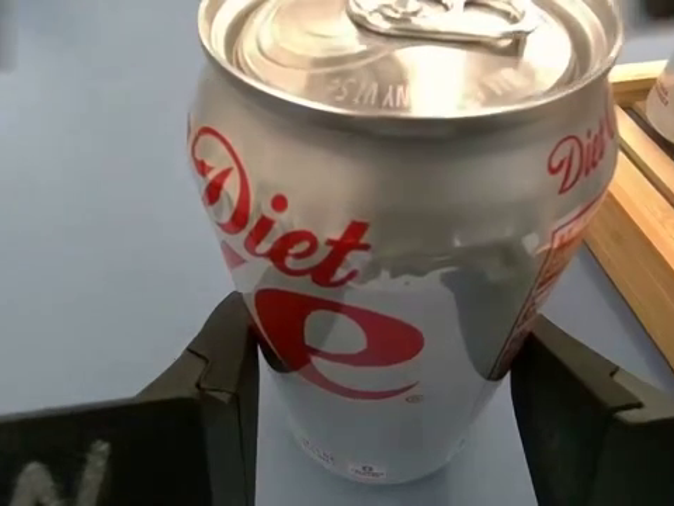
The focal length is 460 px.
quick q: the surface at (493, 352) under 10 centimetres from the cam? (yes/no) Yes
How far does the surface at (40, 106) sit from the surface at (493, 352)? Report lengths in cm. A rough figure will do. 28 centimetres
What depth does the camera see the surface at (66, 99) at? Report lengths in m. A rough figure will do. 0.26 metres
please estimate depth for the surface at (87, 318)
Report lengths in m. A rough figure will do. 0.17 metres
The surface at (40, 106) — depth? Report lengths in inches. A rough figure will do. 10 inches
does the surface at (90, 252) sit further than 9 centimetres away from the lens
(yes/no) Yes
